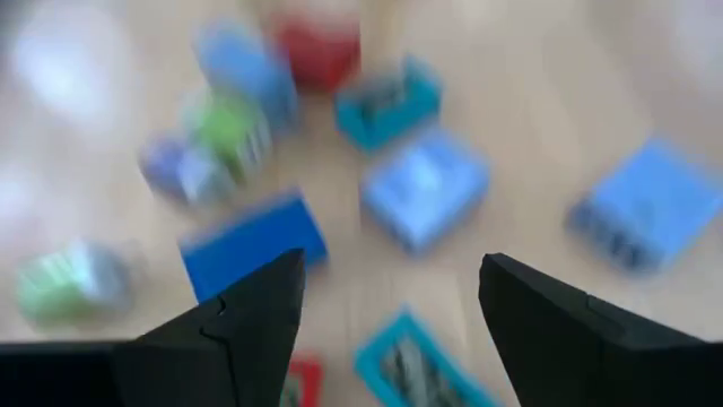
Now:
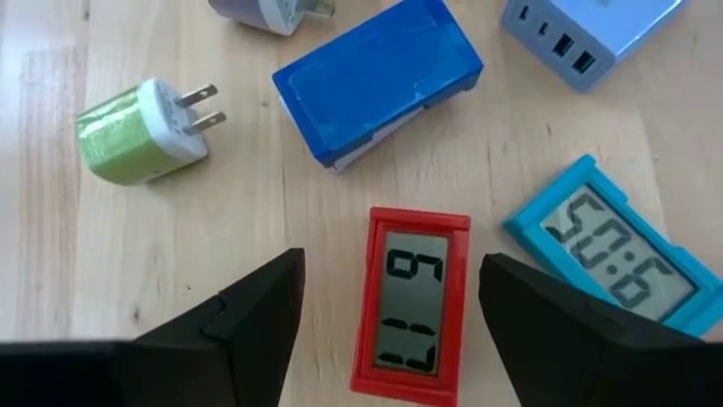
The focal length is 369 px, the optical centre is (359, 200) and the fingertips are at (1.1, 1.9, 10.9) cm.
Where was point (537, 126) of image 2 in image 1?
[383, 283]
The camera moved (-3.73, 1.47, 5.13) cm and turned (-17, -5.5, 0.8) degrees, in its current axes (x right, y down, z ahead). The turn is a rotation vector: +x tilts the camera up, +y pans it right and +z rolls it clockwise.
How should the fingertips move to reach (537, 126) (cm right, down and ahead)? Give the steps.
In image 1: (383, 283)
Lens distortion: small
With the camera's turn undone = (383, 283) rotated by (17, 5.5, -0.8) degrees = (419, 172)
Disparity in x = 419 - 537 = -118 px
Pixels from centre = 419 - 359 = 60 px
Depth = (focal length * move right - pixels from centre * move ahead) / disparity = (369 * (-3.73) - 60 * 5.13) / (-118) = (-1376.37 - 307.8) / (-118) = -1684.17 / (-118) = 14.3 cm
Right of the camera = (x - centre x) * depth / focal length = (537 - 359) * 14.3 / 369 = 6.9 cm
Down from the camera = (y - centre y) * depth / focal length = (126 - 200) * 14.3 / 369 = -2.9 cm
Offset = (right, down, depth) - fingertips = (6.9, -2.9, 14.3) - (1.1, 1.9, 10.9) = (5.8, -4.8, 3.4) cm
Is that point where the fingertips would close? no
